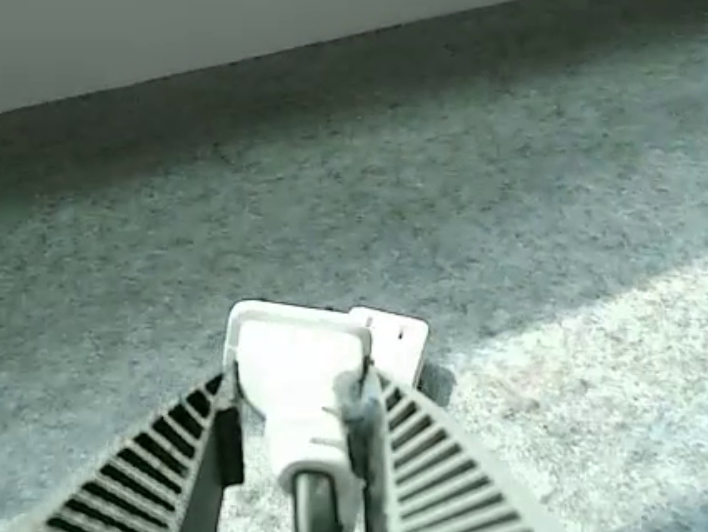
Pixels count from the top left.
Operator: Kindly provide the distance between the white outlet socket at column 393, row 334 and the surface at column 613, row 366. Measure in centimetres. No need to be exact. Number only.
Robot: 9
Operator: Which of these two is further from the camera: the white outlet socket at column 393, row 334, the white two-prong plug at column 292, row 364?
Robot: white outlet socket
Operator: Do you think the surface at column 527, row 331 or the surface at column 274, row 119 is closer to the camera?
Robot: surface at column 527, row 331
